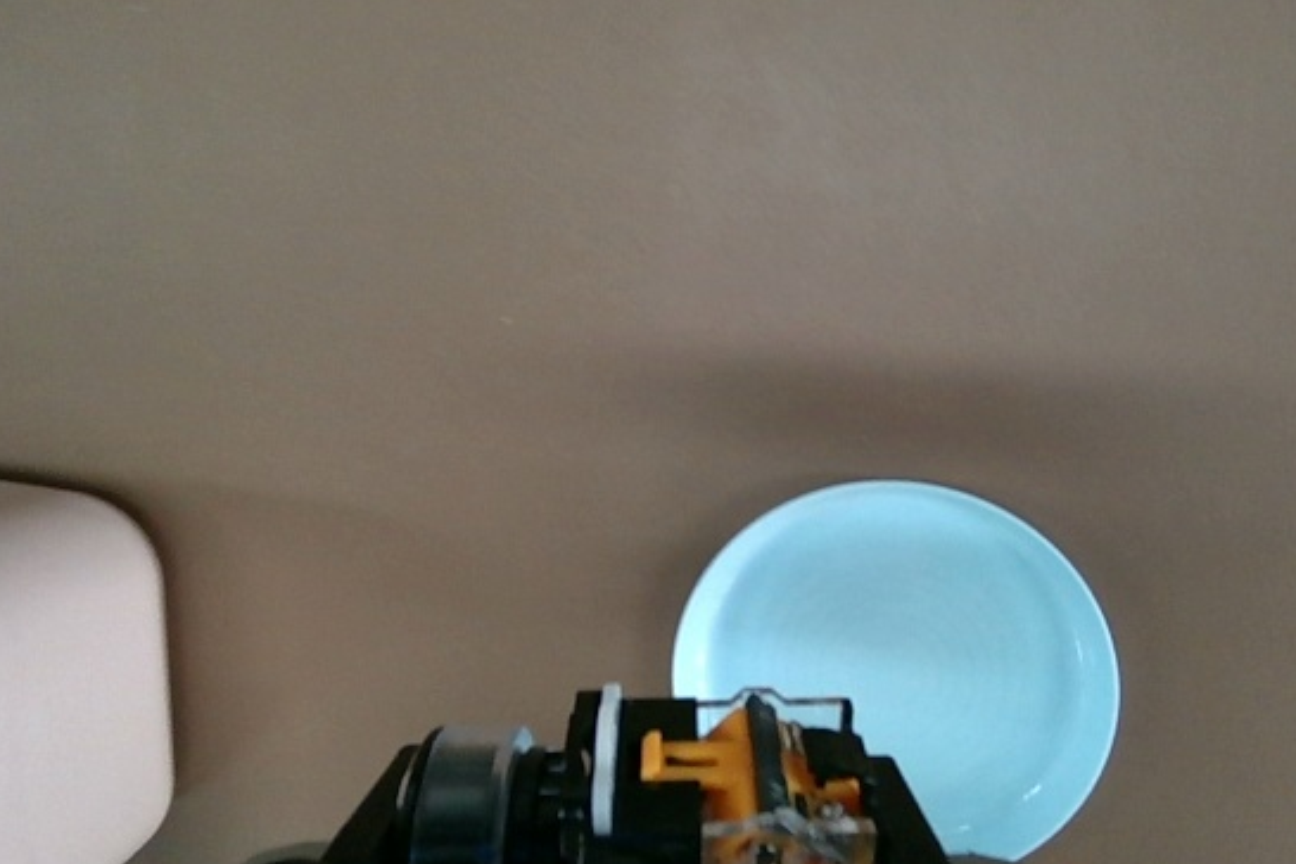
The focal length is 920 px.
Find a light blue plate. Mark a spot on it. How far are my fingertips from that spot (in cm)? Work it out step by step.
Where the fingertips would meet: pixel (657, 792), depth: about 16.4 cm
Light blue plate: pixel (905, 596), depth: about 39.4 cm
Ahead = object depth - fingertip depth = 39.4 - 16.4 = 23.0 cm
Right of the fingertips: about 9.1 cm
Down from the fingertips: about 0.0 cm
Straight-line distance = sqrt(ahead^2 + right^2 + down^2) = sqrt(23.0^2 + 9.1^2 + 0.0^2) = 24.7 cm
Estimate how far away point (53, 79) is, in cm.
41.2
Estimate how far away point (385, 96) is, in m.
0.389
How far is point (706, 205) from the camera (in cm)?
37.6
